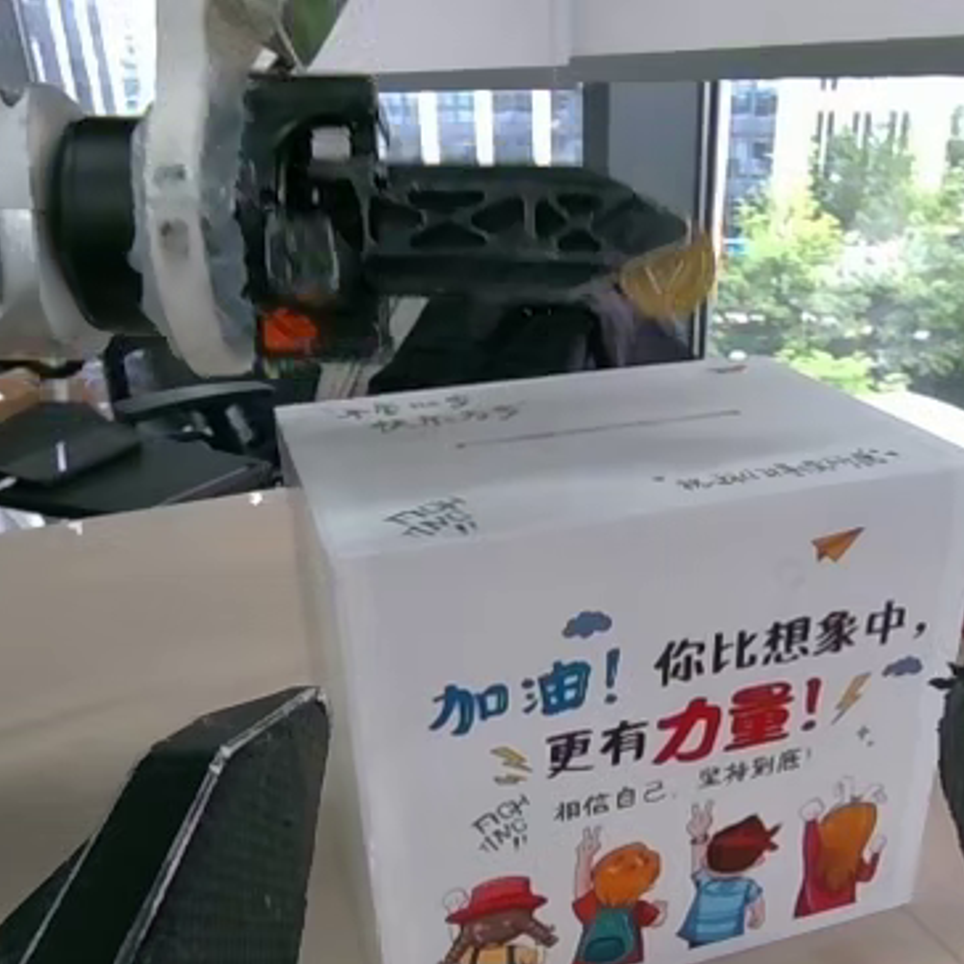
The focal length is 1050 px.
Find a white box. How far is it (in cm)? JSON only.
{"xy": [639, 607], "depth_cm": 24.3}
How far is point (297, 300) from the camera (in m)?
0.241
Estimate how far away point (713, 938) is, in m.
0.302
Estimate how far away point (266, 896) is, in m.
0.083
